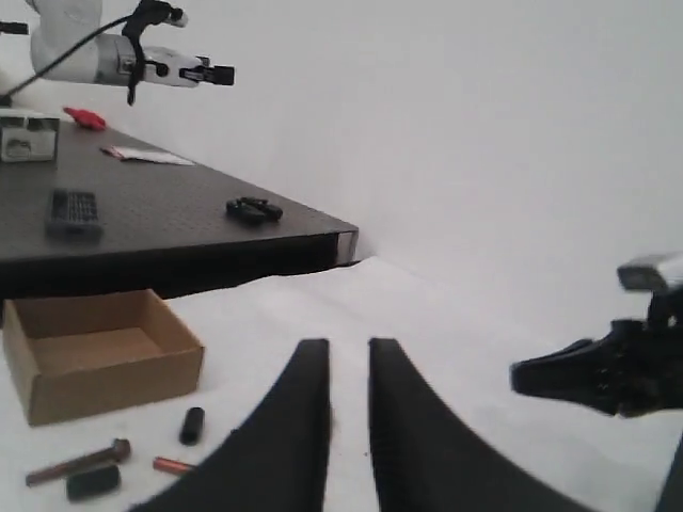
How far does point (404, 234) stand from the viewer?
1.050m

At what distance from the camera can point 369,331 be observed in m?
0.789

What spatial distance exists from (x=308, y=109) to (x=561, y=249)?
628 mm

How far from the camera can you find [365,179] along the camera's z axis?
1.104 metres

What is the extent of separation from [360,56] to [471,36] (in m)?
0.248

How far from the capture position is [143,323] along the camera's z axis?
0.607 m

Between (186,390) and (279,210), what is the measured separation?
54.0 centimetres

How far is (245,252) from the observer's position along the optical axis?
2.901 feet

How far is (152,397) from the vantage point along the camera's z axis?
19.46 inches

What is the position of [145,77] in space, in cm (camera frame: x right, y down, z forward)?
(-28.8, -22.8, 77.6)

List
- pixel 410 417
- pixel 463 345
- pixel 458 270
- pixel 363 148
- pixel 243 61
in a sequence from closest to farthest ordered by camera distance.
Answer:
pixel 410 417, pixel 463 345, pixel 458 270, pixel 363 148, pixel 243 61

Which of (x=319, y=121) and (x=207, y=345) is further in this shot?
(x=319, y=121)

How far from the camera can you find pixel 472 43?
36.19 inches

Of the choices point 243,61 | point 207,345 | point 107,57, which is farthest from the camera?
point 243,61

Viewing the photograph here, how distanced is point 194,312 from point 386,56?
635 millimetres

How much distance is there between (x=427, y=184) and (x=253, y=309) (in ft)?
1.429

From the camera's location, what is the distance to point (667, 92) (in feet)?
2.407

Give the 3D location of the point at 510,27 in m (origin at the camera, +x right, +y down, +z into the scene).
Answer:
(0.276, -0.338, 0.871)

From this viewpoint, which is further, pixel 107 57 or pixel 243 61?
pixel 243 61

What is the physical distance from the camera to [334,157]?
45.52 inches

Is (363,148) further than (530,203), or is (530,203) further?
(363,148)

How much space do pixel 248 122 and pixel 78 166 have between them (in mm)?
424

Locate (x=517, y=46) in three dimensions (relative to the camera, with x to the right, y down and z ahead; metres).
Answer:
(0.285, -0.306, 0.868)
